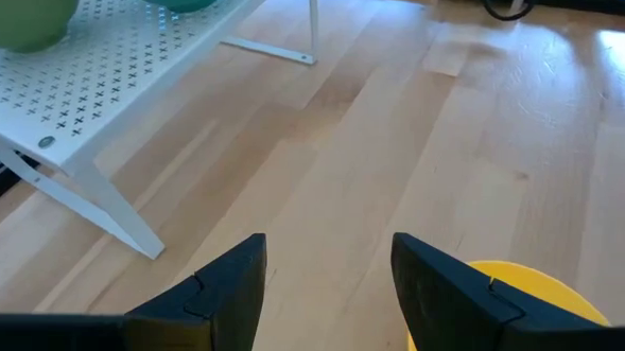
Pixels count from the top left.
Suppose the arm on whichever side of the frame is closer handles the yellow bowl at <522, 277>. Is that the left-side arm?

no

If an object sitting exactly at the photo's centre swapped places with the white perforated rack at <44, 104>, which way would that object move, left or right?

left

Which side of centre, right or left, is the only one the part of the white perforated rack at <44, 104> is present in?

left

